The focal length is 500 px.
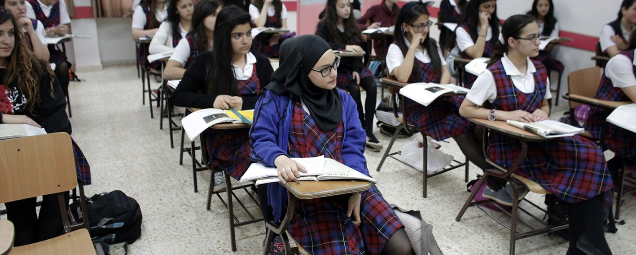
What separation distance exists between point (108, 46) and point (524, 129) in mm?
6000

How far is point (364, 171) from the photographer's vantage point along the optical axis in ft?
6.23

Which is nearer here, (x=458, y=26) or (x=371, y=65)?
(x=458, y=26)

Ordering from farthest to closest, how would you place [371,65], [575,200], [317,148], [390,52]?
1. [371,65]
2. [390,52]
3. [575,200]
4. [317,148]

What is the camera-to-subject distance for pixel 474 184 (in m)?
2.92

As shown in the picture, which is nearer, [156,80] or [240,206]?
[240,206]

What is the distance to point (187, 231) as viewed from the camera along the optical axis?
2.61m

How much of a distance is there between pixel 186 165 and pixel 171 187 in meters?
0.37

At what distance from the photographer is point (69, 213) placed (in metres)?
2.25

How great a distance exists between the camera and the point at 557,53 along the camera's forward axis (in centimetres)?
553

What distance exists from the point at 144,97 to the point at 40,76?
297cm

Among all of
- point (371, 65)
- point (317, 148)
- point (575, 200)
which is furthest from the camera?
point (371, 65)

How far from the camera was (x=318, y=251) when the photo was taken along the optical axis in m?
1.70

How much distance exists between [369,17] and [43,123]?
13.7 feet

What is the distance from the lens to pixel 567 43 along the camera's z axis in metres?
5.38

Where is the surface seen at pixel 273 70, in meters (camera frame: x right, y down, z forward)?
(-0.27, -0.34, 3.01)

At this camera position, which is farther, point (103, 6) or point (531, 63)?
point (103, 6)

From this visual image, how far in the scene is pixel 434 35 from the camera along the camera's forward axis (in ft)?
23.6

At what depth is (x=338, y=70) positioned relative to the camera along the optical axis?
4.06 m

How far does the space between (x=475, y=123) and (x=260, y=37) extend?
9.52ft

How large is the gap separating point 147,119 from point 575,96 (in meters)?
3.46

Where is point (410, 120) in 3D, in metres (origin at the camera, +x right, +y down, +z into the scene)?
(0.58, -0.04, 3.13)

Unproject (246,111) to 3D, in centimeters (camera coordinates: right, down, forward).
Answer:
(-36, -8, 250)
